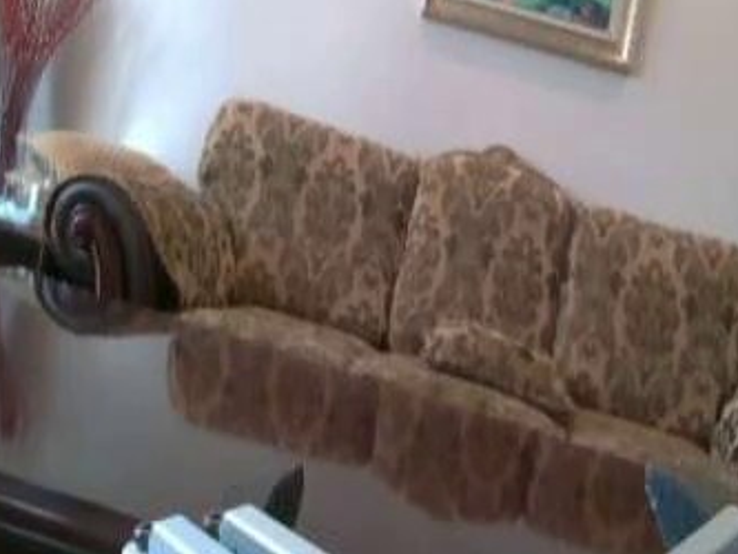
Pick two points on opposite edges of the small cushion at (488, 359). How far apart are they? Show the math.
Physical size ~ 39.8 cm
Opposite edges: (430, 333), (567, 396)
Size in the image = sqrt((567 - 430)**2 + (396 - 333)**2) = 151 px
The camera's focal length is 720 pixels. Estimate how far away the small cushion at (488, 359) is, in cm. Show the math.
Depth = focal length * physical size / size in the image = 720 * 39.8 / 151 = 189.8 cm
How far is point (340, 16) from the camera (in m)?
2.794
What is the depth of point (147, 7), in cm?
284.0
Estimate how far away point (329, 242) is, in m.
2.432
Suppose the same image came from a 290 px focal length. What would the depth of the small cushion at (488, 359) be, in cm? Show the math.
Depth = focal length * physical size / size in the image = 290 * 39.8 / 151 = 76.4 cm
